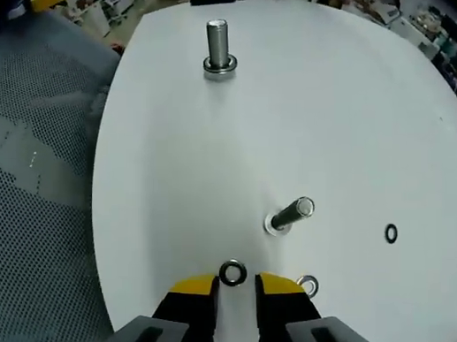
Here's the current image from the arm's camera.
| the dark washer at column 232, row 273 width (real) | 0.8 inches |
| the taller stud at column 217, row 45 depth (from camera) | 5.5 inches |
